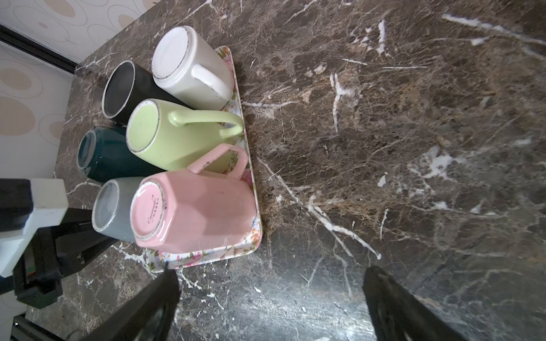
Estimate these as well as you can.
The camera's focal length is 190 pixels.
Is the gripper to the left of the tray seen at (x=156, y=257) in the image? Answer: No.
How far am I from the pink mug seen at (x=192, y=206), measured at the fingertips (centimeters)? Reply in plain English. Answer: The straight-line distance between the gripper tips and the pink mug seen at (x=192, y=206) is 9.4 cm.
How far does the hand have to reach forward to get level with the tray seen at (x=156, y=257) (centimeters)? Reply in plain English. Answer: The forward distance from the fingertips along the gripper's axis to the tray seen at (x=156, y=257) is 14.8 cm.
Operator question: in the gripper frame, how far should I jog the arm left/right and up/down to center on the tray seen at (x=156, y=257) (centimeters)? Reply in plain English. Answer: The sideways and vertical offset from the gripper's axis to the tray seen at (x=156, y=257) is 18.5 cm left and 16.4 cm down.
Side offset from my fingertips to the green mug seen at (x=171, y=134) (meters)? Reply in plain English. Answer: Compared with the fingertips, the green mug seen at (x=171, y=134) sits off to the side by 0.105 m left.
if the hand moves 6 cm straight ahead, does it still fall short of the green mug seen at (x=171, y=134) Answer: Yes.
